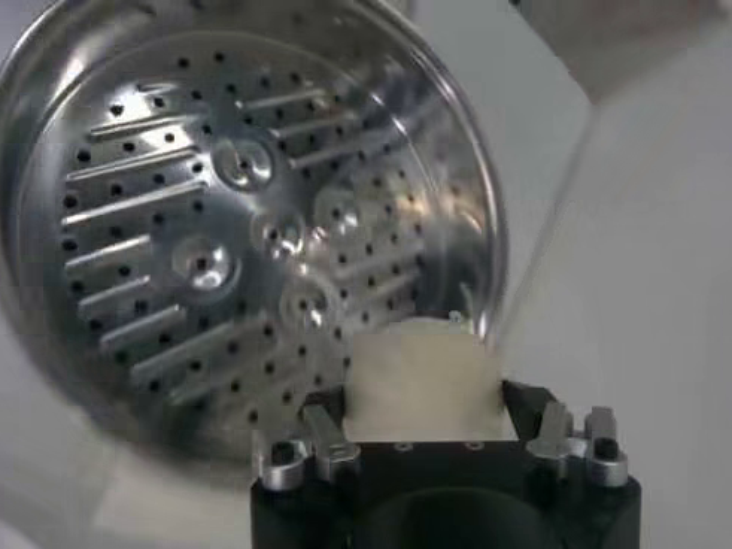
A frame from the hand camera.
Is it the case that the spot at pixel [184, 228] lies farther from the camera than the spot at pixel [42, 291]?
Yes
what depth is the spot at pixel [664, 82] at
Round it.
About 66 cm
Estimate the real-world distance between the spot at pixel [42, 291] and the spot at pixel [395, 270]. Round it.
About 23 cm
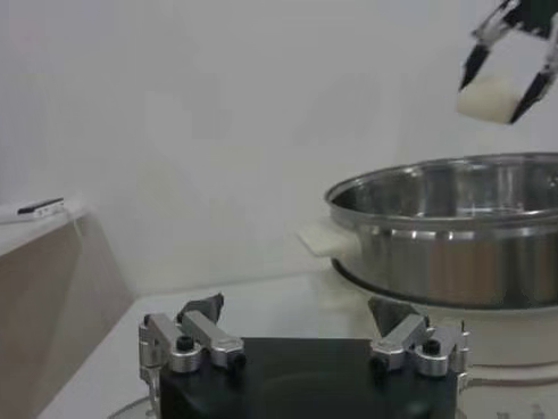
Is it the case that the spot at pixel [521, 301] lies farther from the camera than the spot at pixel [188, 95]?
No
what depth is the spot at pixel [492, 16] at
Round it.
About 41 cm
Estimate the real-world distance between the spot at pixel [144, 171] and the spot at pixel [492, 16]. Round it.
About 60 cm
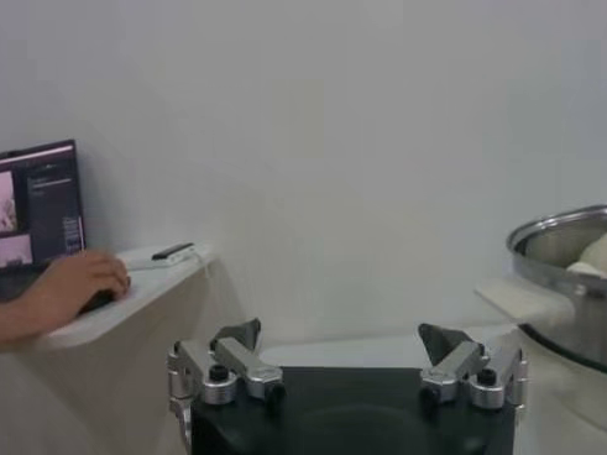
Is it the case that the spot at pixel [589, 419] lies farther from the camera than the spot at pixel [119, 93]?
No
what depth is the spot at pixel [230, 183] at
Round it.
About 74 cm
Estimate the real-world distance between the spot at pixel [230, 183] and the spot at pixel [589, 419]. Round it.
About 61 cm
